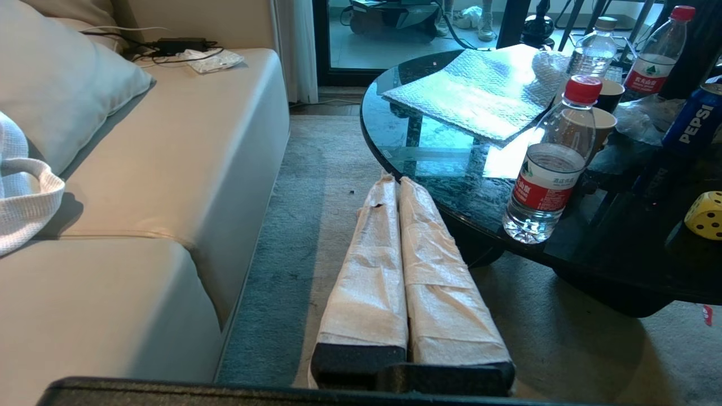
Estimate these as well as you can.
what's the real distance the spot at (568, 388) to the spot at (56, 115) Answer: 1.090 metres
The spot at (56, 115) or the spot at (488, 273): which one is farther away from the camera? Answer: The spot at (488, 273)
Could you tell me how far apart the spot at (73, 51) and the spot at (488, 273) really are? Answer: 1.050 metres
From the camera's point of view, which is nearer: the spot at (73, 51) or the spot at (568, 388)? Answer: The spot at (73, 51)
Estimate the distance that separates the spot at (646, 114) and the spot at (92, 137). Answer: 1.029 metres
